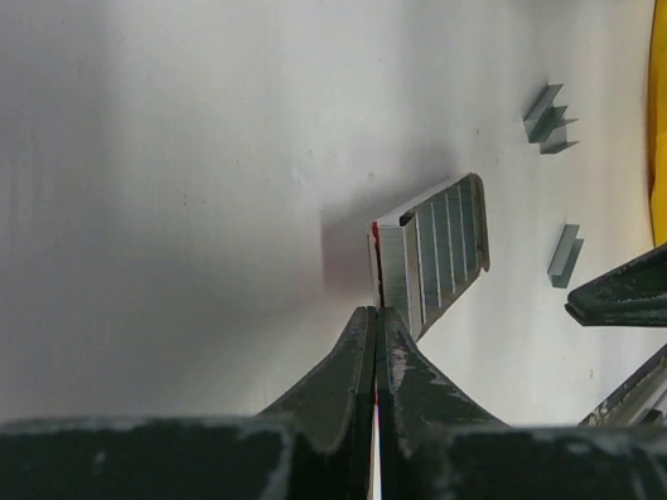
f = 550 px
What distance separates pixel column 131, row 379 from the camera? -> Around 11.9 centimeters.
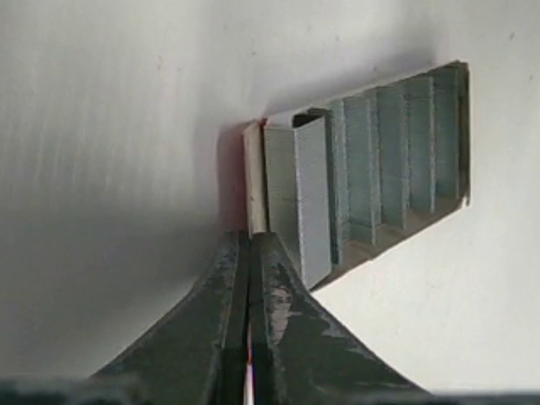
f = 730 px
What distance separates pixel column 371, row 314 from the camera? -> Around 19.6 centimeters.
